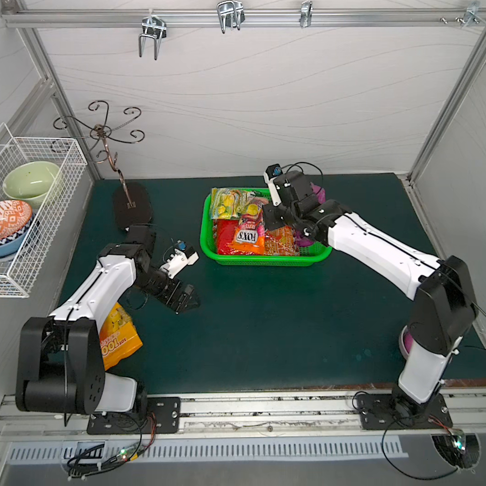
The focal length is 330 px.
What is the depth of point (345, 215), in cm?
62.3
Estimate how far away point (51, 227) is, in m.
0.680
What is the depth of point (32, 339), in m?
0.433
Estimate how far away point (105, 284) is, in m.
0.537
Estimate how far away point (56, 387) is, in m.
0.429
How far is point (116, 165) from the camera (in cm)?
97.5
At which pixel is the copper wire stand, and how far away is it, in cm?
(99, 132), 90.4 cm
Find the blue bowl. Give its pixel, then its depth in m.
(8, 245), 0.582 m
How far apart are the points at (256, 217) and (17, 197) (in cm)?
53.2
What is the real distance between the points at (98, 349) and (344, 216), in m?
0.457
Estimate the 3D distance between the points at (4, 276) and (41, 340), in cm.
18.2
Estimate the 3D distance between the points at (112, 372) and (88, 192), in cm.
67.7
